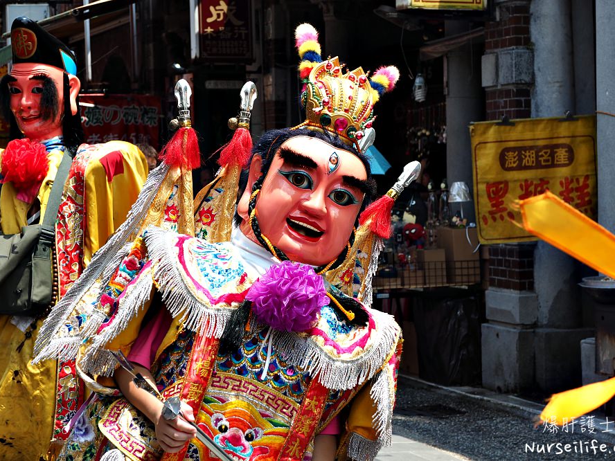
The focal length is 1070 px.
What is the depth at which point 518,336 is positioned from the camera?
28.6 feet

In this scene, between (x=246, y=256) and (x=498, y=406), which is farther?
(x=498, y=406)

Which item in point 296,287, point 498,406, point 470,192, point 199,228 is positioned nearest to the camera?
point 296,287

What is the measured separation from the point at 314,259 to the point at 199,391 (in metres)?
0.54

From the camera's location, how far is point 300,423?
313cm

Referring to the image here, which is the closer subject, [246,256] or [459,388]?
[246,256]

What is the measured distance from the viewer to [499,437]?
24.4 feet

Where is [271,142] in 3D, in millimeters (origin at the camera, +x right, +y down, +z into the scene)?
(-116, -282, 3423)

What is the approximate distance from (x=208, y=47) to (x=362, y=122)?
34.3 ft

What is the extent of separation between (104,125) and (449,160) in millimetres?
6430

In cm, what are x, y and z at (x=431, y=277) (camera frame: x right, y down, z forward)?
(108, 41, 937)

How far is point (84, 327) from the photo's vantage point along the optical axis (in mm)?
3296

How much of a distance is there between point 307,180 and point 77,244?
5.75 ft

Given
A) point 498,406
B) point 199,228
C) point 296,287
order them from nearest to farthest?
point 296,287 → point 199,228 → point 498,406

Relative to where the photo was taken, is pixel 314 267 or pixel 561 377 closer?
pixel 314 267

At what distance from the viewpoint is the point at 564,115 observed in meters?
8.62

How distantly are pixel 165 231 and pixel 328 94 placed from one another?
0.67m

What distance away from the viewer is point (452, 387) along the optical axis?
30.2ft

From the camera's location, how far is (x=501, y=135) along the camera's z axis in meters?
8.49

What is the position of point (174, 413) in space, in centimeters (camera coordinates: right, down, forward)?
(-36, 50, 290)

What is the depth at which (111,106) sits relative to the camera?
15237 mm

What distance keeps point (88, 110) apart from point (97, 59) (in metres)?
6.29

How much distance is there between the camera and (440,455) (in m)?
6.83
